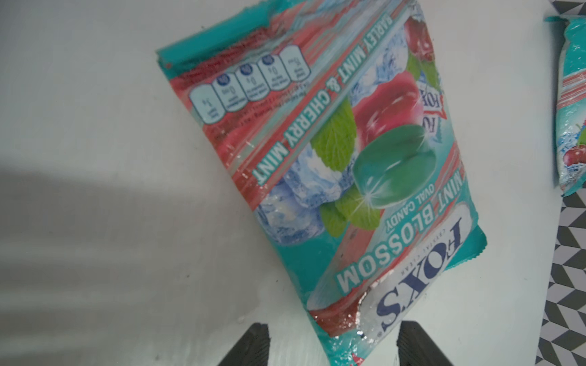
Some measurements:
camera-to-teal candy bag @ (330, 162) distance:
0.083 m
nearer the camera, the point at (213, 248) or the point at (437, 1):
the point at (213, 248)
the teal candy bag @ (330, 162) to the point at (213, 248) straight line:
0.060 m
